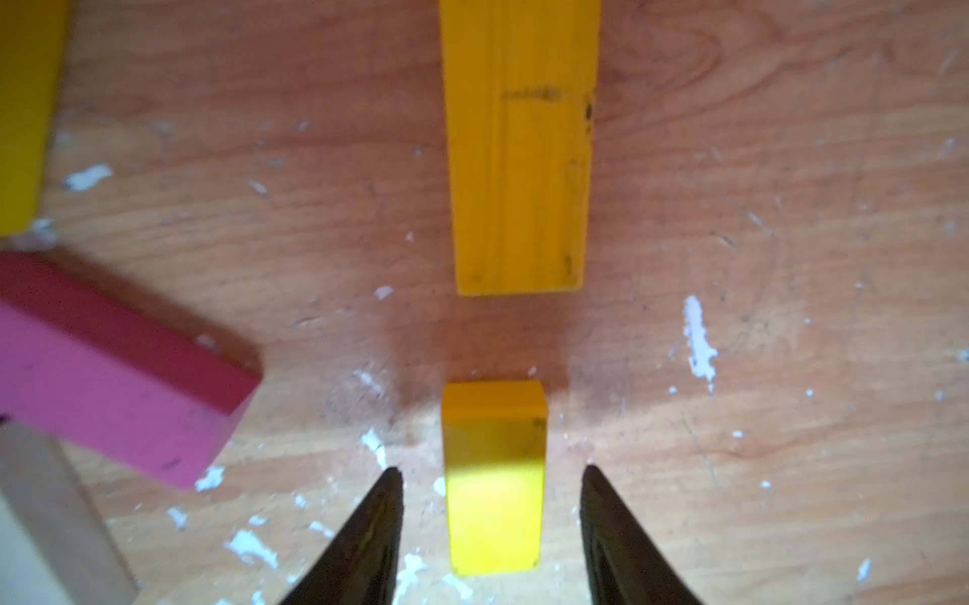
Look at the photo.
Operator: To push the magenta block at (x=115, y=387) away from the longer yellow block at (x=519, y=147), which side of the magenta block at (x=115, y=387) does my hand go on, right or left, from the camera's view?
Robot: Right.
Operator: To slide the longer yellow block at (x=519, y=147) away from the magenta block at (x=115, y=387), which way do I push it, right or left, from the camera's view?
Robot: Right.
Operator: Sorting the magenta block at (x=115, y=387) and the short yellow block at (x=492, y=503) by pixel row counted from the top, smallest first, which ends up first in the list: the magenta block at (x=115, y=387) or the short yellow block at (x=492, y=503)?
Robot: The magenta block.
